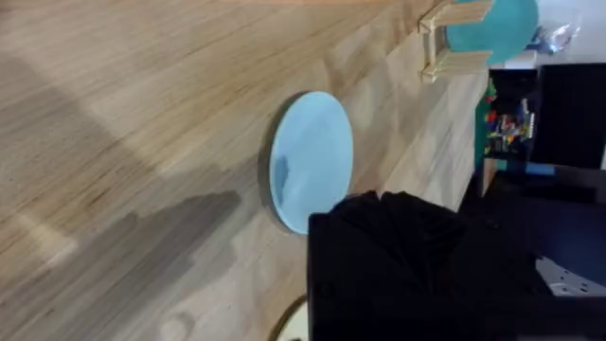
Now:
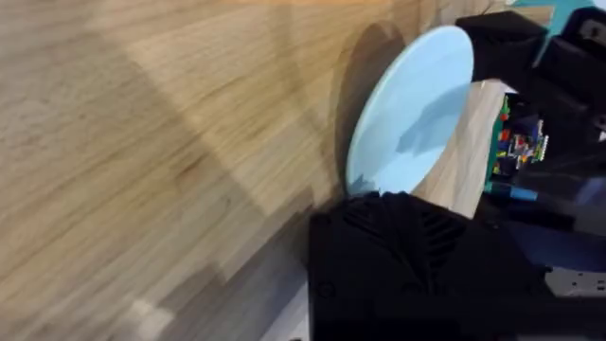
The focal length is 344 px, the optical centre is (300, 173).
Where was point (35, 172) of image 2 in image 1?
out of view
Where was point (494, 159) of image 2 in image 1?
[485, 140]
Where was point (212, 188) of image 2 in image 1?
[119, 210]
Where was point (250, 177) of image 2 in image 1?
[154, 198]
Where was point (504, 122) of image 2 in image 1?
[490, 103]
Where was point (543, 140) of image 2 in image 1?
[529, 118]
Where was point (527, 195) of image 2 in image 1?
[544, 170]
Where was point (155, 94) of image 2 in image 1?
[61, 157]
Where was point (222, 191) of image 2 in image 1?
[128, 210]
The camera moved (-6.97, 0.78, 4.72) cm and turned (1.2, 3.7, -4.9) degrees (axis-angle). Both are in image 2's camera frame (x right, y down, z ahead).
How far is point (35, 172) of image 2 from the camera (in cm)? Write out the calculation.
In image 1: out of view, so can't triangulate
Depth by eye ≈ 7.0 cm
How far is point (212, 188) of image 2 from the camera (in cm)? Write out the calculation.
In image 1: (119, 210)
Lens distortion: small
Corrected for the turn = (119, 210) rotated by (-1.2, -3.7, 4.9) degrees = (86, 202)
Disparity in x = 86 - 212 = -126 px
Pixels from centre = 86 - 300 = -214 px
Depth = (focal length · move right - pixels from centre · move ahead) / disparity = (344 · (-6.97) - (-214) · 4.72) / (-126) = (-2397.68 - (-1010.08)) / (-126) = -1387.6 / (-126) = 11.0 cm
